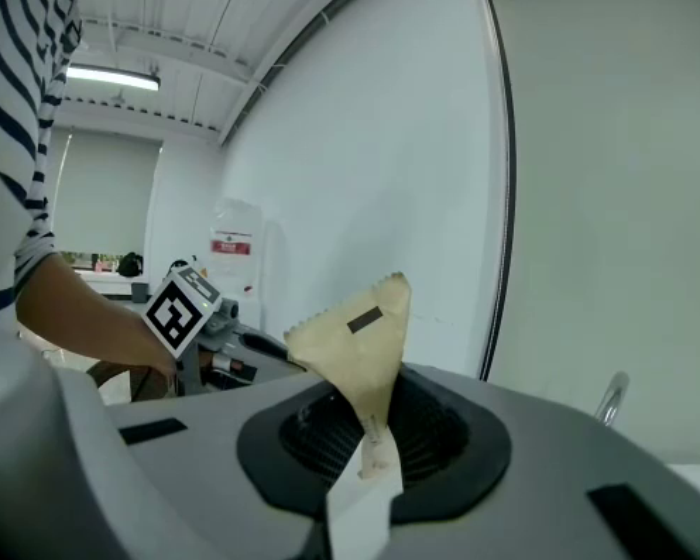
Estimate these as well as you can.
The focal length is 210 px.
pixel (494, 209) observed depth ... 37.7 centimeters
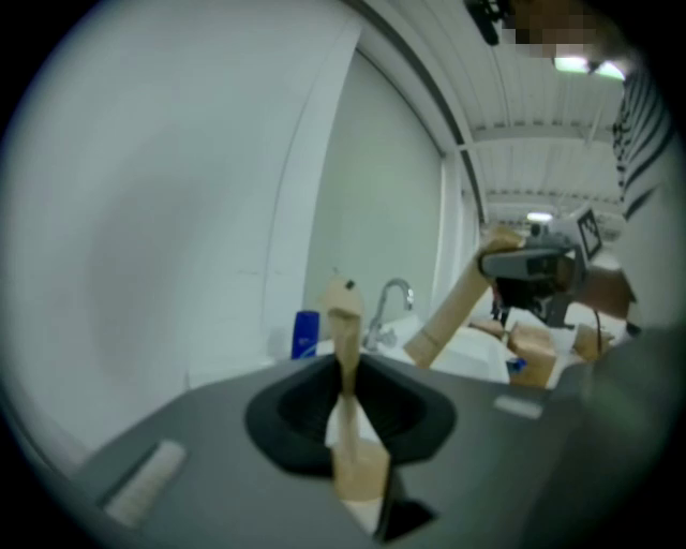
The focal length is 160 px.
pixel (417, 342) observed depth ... 20.6 centimeters
